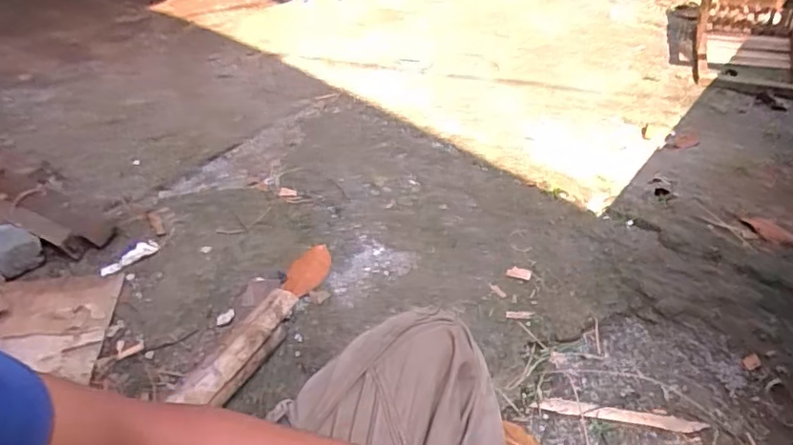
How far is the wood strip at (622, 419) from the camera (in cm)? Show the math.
Opposite edges: (538, 402), (705, 429)
True size: about 25.8 cm
Size in pixels = sqrt((705 - 538)^2 + (429 - 402)^2) = 169 px
Focal length: about 560 px
Distance = focal length * true size / size in pixels = 560 * 25.8 / 169 = 85.5 cm
